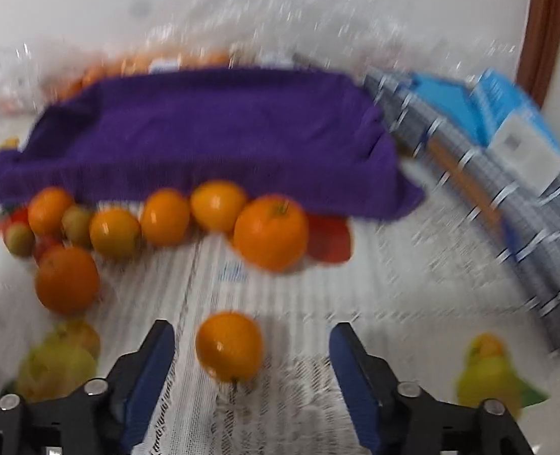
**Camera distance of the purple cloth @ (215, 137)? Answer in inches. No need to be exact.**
Around 11 inches.

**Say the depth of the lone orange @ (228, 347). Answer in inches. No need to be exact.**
Approximately 5 inches.

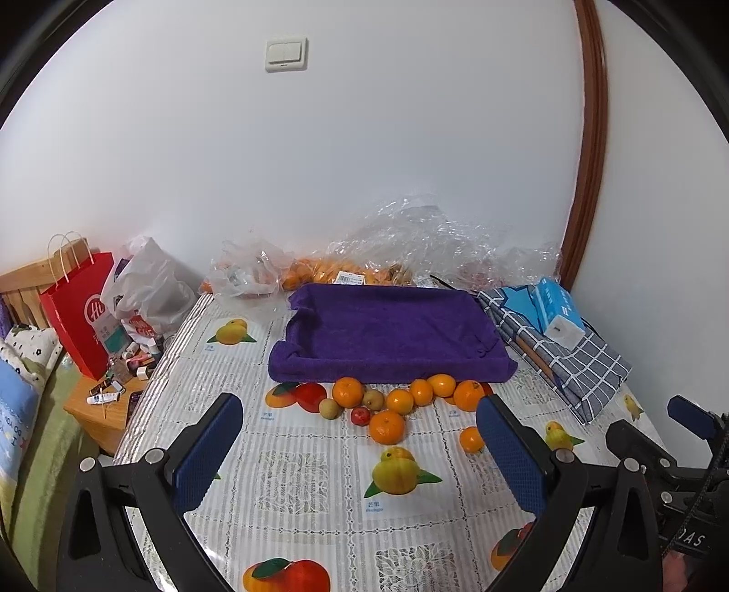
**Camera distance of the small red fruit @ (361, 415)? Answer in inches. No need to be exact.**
Around 13 inches.

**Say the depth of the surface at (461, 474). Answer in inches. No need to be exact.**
Approximately 11 inches.

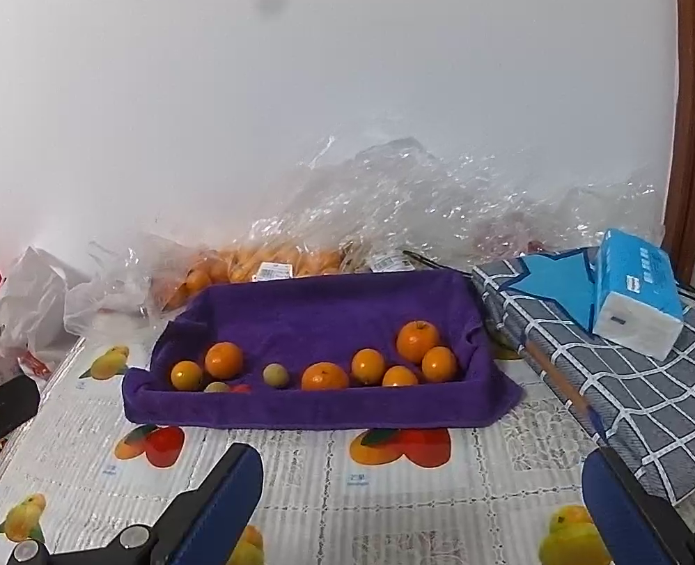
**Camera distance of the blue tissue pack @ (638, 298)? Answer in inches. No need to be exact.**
Around 13 inches.

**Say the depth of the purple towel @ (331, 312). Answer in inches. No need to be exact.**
Approximately 20 inches.

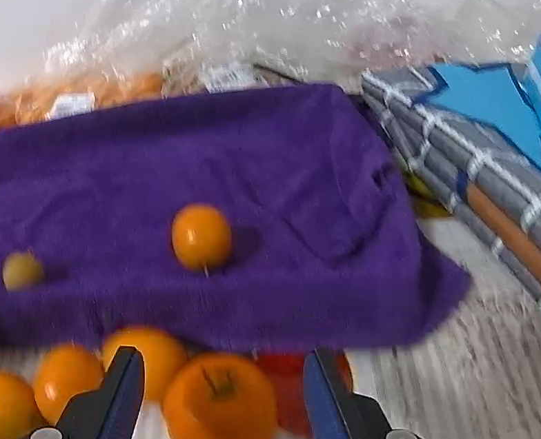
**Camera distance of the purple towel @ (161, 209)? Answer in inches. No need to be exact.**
Around 11 inches.

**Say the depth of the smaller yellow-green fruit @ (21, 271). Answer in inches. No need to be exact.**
Approximately 8 inches.

